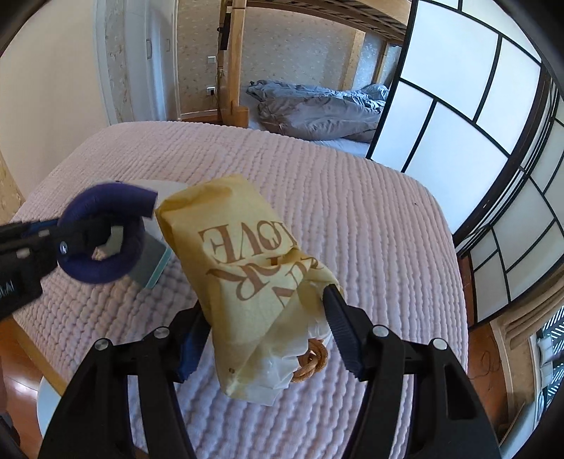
How far off is the yellow printed bag at [243, 261] from whoever took this picture?
=> 9.2 cm
How far off is pixel [370, 349] from whoever took this picture?
=> 6.7 cm
How far off is pixel [293, 169] from whoever took this picture?
=> 26.6 cm
